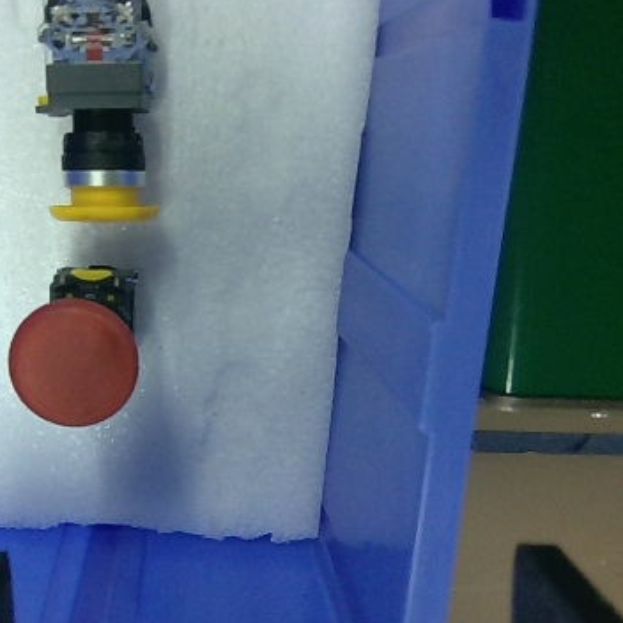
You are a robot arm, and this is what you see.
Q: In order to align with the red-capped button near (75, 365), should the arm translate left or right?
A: Left.
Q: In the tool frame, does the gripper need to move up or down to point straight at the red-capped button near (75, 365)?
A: Up.
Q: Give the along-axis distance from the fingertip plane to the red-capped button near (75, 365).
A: 8cm.
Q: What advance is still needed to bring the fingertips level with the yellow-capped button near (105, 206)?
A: 13cm.
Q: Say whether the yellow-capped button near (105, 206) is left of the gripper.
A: Yes.
